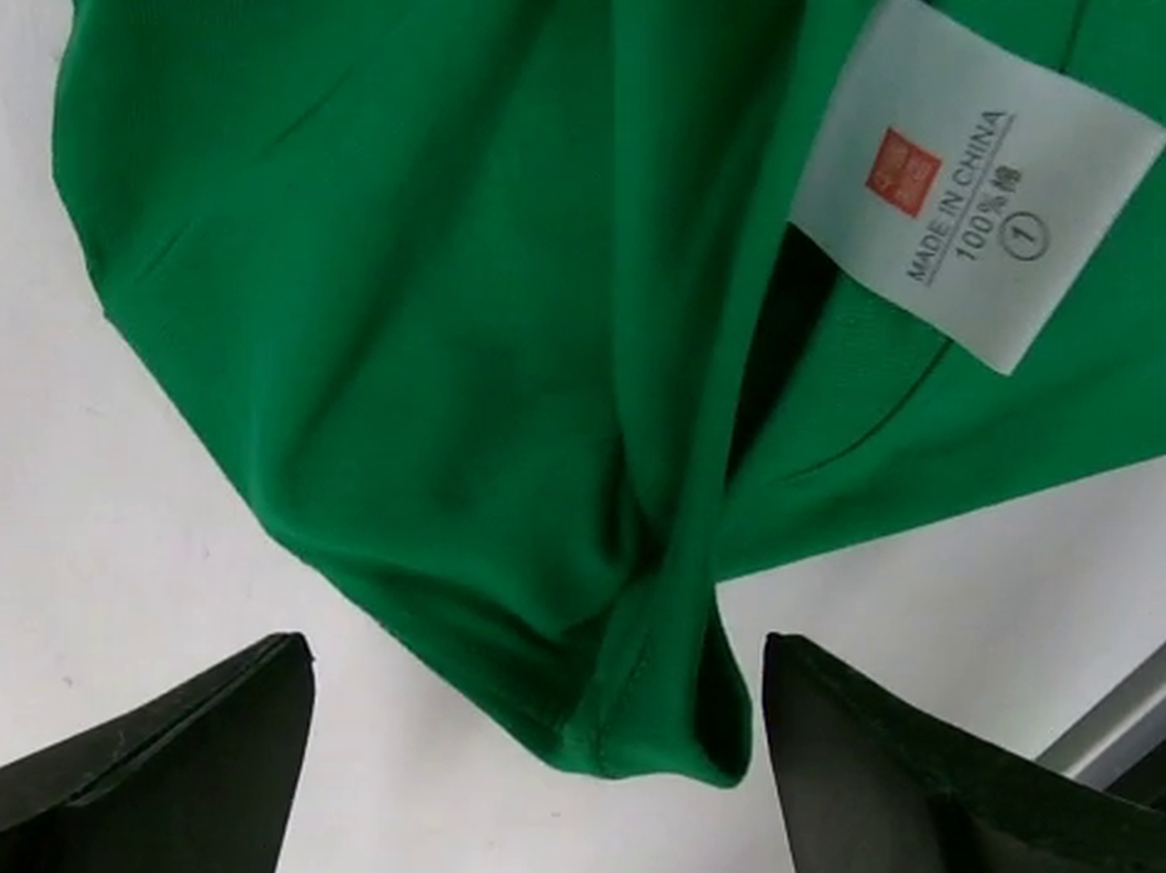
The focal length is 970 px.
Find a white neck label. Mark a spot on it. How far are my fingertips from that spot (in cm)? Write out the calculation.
Where the fingertips would meet: at (530, 655), depth ~ 14.9 cm
White neck label: at (980, 180), depth ~ 9.6 cm
Ahead = object depth - fingertip depth = 9.6 - 14.9 = -5.3 cm
Right of the fingertips ~ 4.7 cm
Down from the fingertips ~ -5.3 cm
Distance = sqrt(ahead**2 + right**2 + down**2) = sqrt((-5.3)**2 + 4.7**2 + (-5.3)**2) = 8.8 cm
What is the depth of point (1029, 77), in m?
0.087
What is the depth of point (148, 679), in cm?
23.4
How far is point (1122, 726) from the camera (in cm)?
19.7
